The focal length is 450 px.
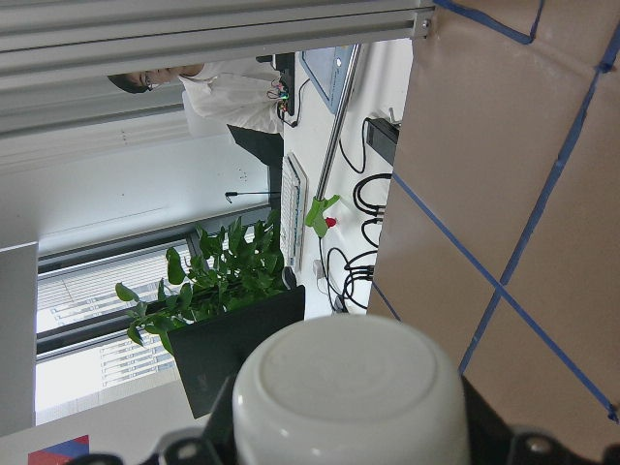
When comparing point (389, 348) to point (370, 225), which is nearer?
point (389, 348)

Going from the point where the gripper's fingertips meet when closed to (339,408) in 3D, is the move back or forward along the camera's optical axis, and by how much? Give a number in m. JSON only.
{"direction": "back", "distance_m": 0.058}

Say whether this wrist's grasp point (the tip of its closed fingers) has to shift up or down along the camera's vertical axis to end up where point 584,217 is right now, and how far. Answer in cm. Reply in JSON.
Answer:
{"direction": "up", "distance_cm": 7.1}

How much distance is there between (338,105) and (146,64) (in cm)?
48.1

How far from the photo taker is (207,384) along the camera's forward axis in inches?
44.53

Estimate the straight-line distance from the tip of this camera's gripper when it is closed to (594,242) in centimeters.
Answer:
32.1

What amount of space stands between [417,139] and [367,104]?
10.70 inches

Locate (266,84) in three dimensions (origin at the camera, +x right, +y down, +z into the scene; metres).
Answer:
(-0.152, -0.498, 1.518)

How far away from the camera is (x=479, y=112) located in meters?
0.470

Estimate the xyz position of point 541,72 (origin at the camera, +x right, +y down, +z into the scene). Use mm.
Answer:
(198, -139, 389)

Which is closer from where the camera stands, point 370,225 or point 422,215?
point 422,215

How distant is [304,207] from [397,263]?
634 millimetres

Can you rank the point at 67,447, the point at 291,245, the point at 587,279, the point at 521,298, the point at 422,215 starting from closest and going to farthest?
the point at 587,279, the point at 521,298, the point at 422,215, the point at 291,245, the point at 67,447

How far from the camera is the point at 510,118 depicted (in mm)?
433

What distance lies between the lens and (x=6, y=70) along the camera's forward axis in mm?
364

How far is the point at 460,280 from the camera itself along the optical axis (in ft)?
1.883

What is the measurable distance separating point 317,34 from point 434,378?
1.344 feet

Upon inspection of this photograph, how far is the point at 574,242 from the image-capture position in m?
0.400

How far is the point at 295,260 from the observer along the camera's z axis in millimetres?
1503

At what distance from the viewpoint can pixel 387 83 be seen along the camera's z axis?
2.472 ft

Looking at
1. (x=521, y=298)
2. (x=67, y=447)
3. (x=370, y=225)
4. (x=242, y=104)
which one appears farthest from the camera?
(x=67, y=447)

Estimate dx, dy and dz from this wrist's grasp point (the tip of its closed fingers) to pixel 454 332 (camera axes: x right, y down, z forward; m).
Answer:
(0.183, 0.079, 0.456)

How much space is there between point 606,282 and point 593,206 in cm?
6.6

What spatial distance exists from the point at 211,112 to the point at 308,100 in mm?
608

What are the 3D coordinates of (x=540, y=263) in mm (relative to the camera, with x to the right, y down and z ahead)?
(224, 30, 443)

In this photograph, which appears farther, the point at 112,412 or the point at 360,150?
the point at 112,412

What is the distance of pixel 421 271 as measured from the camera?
65.6 centimetres
